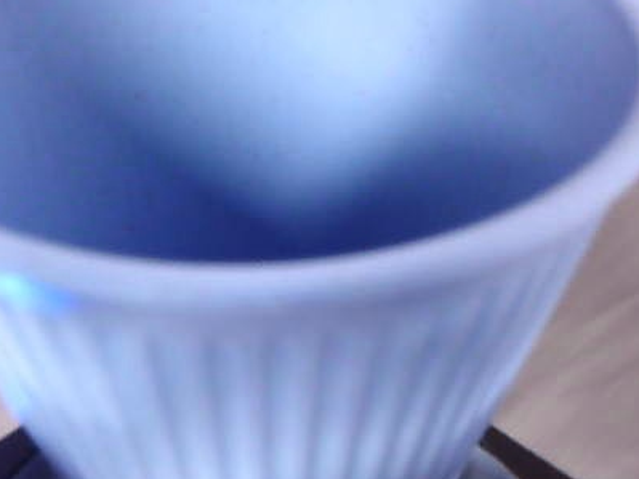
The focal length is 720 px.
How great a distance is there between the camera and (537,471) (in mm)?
112

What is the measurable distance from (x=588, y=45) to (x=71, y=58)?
0.235ft

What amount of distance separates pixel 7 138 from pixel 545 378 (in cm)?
16.2

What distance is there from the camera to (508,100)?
0.344ft

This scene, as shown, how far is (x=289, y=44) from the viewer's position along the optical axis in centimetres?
12.0

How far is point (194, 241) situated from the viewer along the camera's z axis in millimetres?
139

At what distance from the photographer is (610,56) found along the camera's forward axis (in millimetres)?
87

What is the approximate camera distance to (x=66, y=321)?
0.195ft

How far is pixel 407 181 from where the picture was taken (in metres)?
0.126

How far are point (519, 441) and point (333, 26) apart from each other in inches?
2.87

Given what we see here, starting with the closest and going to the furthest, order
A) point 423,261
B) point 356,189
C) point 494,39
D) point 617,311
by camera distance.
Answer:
point 423,261, point 494,39, point 356,189, point 617,311

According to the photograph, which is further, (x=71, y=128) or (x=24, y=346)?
(x=71, y=128)

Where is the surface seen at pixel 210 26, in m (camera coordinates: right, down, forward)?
(-0.018, -0.034, 0.117)

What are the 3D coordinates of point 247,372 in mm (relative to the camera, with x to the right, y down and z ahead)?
(-6, 12, 62)

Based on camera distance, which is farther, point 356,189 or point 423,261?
point 356,189

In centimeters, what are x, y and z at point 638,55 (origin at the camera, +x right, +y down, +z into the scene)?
(3.4, -2.0, 8.2)

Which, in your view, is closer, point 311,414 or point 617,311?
point 311,414

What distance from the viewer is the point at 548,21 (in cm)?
9.7

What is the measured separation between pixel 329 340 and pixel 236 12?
0.073 m

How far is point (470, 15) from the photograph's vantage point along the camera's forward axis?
0.350 feet

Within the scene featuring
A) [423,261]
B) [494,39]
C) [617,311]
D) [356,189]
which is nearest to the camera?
[423,261]

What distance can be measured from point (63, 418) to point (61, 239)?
47 mm
